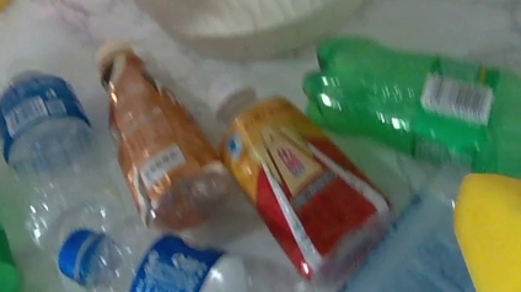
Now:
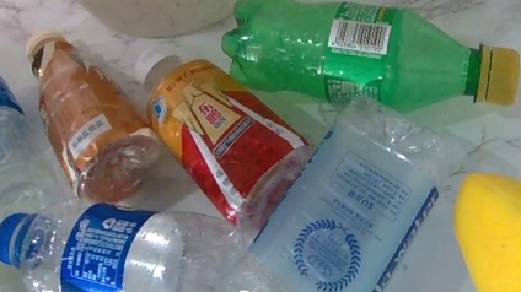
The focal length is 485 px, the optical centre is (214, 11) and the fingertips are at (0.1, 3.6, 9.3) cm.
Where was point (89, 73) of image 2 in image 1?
[161, 96]
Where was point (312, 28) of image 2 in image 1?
[403, 81]
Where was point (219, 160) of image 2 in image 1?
[297, 212]
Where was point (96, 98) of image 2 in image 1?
[169, 126]
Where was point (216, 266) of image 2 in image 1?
out of view
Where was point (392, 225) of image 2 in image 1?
out of view
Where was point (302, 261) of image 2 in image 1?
out of view
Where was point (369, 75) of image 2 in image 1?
[464, 139]
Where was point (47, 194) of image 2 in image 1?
[111, 212]
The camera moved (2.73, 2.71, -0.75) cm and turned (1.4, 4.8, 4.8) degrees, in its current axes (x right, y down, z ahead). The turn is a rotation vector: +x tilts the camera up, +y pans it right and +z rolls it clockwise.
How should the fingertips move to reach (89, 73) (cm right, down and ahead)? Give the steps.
Match in image 1: (161, 96)
Lens distortion: small
With the camera's turn undone = (161, 96) rotated by (-1.4, -4.8, -4.8) degrees = (127, 115)
Parallax in y = 115 - 73 = 42 px
Pixels from centre = 115 - 11 = 104 px
Depth = (focal length · move down - pixels from centre · move ahead) / parallax = (485 · 2.71 - 104 · (-0.75)) / 42 = (1314.35 - (-78)) / 42 = 1392.35 / 42 = 33.2 cm
Right of the camera = (x - centre x) · depth / focal length = (89 - 214) · 33.2 / 485 = -8.6 cm
Down from the camera = (y - centre y) · depth / focal length = (73 - 11) · 33.2 / 485 = 4.2 cm
Offset = (right, down, depth) - fingertips = (-8.6, 4.2, 33.2) - (0.1, 3.6, 9.3) = (-8.7, 0.6, 23.9) cm
Would closing now pinch that exact spot? no
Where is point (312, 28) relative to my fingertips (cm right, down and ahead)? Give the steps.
Match in image 1: (403, 81)
Lens distortion: small
With the camera's turn undone = (403, 81) rotated by (-1.4, -4.8, -4.8) degrees = (364, 77)
Parallax in x = 364 - 312 = 52 px
Pixels from centre = 364 - 214 = 150 px
Depth = (focal length · move right - pixels from centre · move ahead) / parallax = (485 · 2.73 - 150 · (-0.75)) / 52 = (1324.05 - (-112.5)) / 52 = 1436.55 / 52 = 27.6 cm
Right of the camera = (x - centre x) · depth / focal length = (312 - 214) · 27.6 / 485 = 5.6 cm
Down from the camera = (y - centre y) · depth / focal length = (28 - 11) · 27.6 / 485 = 1.0 cm
Offset = (right, down, depth) - fingertips = (5.6, 1.0, 27.6) - (0.1, 3.6, 9.3) = (5.5, -2.6, 18.3) cm
Would closing now pinch that exact spot? no
